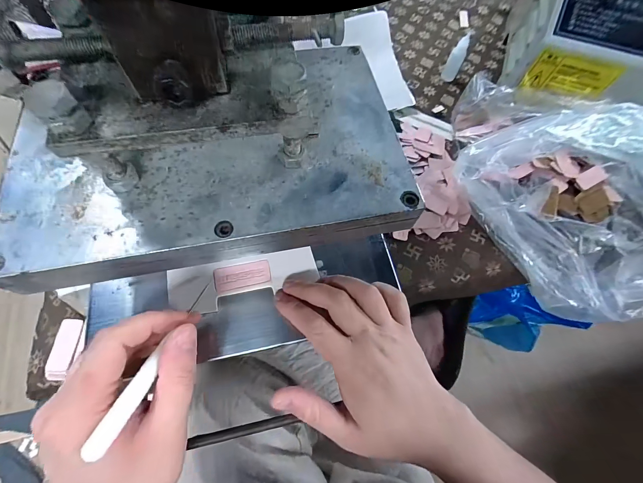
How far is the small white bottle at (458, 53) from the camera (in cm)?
47.7
